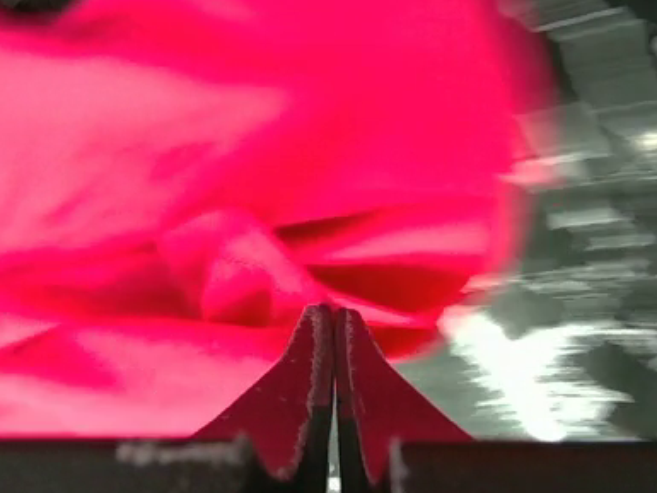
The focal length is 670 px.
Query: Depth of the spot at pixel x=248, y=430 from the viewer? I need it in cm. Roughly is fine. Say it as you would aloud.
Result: Eight centimetres
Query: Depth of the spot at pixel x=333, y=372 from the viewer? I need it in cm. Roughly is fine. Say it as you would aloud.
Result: Eleven centimetres
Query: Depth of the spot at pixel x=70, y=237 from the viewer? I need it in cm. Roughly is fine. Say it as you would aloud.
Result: Twenty-three centimetres
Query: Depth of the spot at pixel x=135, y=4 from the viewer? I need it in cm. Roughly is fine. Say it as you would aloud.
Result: Eighteen centimetres
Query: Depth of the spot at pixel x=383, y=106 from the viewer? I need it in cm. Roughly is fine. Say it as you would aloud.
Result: Eighteen centimetres
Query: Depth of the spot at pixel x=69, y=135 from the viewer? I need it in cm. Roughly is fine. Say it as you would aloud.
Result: Twenty-one centimetres
